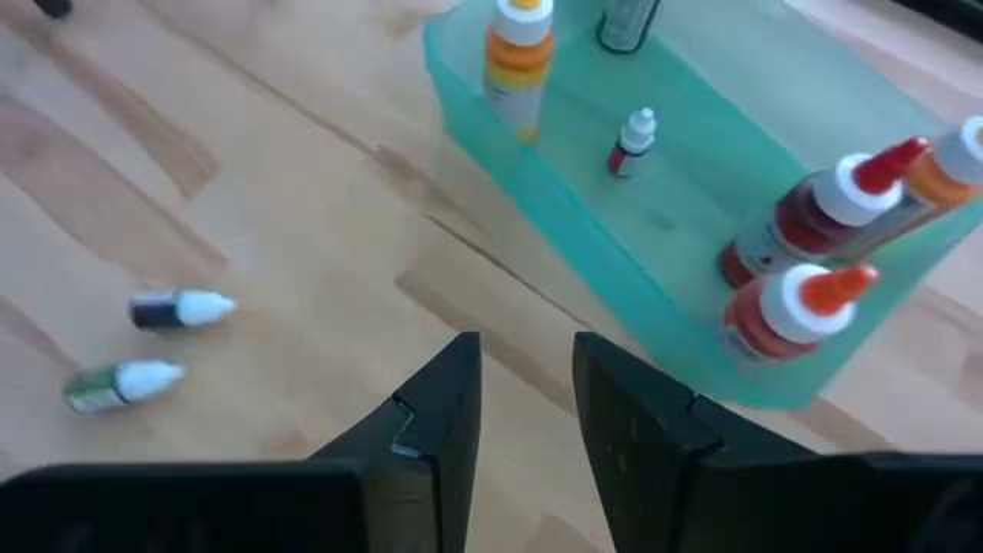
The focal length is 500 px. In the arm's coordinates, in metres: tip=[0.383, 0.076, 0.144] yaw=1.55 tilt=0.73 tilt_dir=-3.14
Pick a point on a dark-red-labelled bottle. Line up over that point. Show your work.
Dark-red-labelled bottle: pixel (848, 194)
Where the gripper would land: (517, 423)
Offset right in the image ≈ 0.131 m
Offset up in the image ≈ 0.081 m
Image right, in the arm's axes = (cos(yaw), sin(yaw)) = (cos(1.55), sin(1.55)) = (0.021, 1.000)
Image up, in the arm's axes = (-sin(yaw), cos(yaw)) = (-1.000, 0.021)
Move = offset right × image right + offset up × image up = 0.131 × (0.021, 1.000) + 0.081 × (-1.000, 0.021) = (-0.078, 0.133) m
Goal = tip + move = (0.383, 0.076) + (-0.078, 0.133) = (0.305, 0.209) m
Distance to move = √((-0.078)² + 0.133²) = 0.154 m
Already lined up (within 0.02 m)? 0.154 ≥ 0.02, so no
